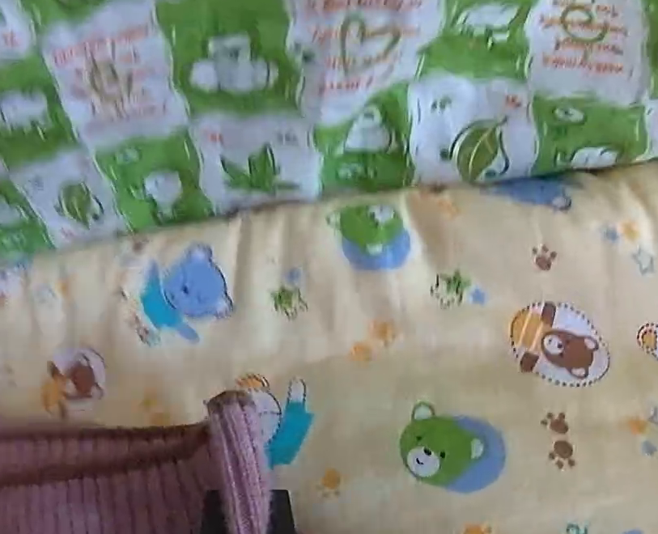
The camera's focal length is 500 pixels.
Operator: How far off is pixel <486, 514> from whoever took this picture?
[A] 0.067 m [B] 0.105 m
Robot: B
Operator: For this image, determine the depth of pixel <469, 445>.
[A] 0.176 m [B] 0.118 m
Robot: B
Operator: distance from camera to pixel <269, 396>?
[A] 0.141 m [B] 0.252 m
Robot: A
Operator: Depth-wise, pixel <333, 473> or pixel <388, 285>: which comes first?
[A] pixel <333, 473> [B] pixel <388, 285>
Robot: A
